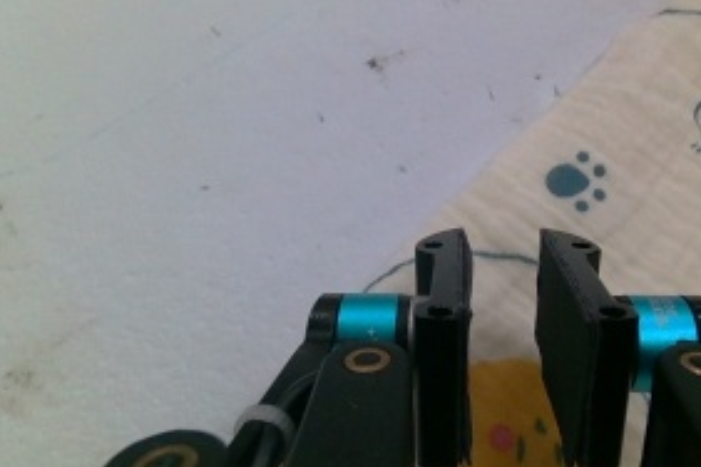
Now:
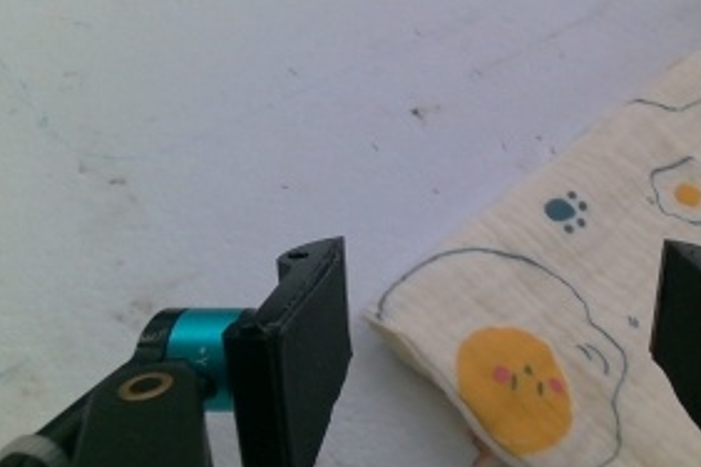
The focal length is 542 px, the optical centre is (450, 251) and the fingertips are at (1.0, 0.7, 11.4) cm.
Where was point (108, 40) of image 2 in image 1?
out of view
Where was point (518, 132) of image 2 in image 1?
[509, 73]
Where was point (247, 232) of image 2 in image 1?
[156, 256]
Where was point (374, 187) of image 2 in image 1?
[320, 174]
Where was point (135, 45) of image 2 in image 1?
[19, 24]
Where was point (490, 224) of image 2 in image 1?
[471, 213]
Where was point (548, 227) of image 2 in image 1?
[551, 207]
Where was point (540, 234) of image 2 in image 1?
[542, 219]
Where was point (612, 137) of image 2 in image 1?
[636, 65]
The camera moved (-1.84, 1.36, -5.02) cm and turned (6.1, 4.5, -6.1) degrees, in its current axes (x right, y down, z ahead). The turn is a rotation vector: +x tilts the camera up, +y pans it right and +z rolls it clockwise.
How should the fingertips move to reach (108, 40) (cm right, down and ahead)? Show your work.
Match in image 1: out of view, so can't triangulate
Depth ≈ 23.0 cm
Right of the camera ≈ -14.7 cm
Down from the camera ≈ -9.0 cm
From the fingertips = (right, down, depth) - fingertips = (-14.7, -9.0, 23.0) - (1.0, 0.7, 11.4) = (-15.7, -9.7, 11.6) cm
Between the fingers? no
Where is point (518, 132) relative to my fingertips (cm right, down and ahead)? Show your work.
Match in image 1: (509, 73)
Lens distortion: small
Without the rotation = (509, 73) rotated by (-6.1, -4.5, 6.1) degrees = (480, 141)
Shift in x = 480 - 518 = -38 px
Pixels from centre = 480 - 450 = 30 px
Depth = (focal length · move right - pixels from centre · move ahead) / shift = (542 · (-1.84) - 30 · (-5.02)) / (-38) = (-997.28 - (-150.6)) / (-38) = -846.68 / (-38) = 22.3 cm
Right of the camera = (x - centre x) · depth / focal length = (518 - 450) · 22.3 / 542 = 2.8 cm
Down from the camera = (y - centre y) · depth / focal length = (132 - 251) · 22.3 / 542 = -4.9 cm
From the fingertips = (right, down, depth) - fingertips = (2.8, -4.9, 22.3) - (1.0, 0.7, 11.4) = (1.8, -5.6, 10.9) cm
Between the fingers? no
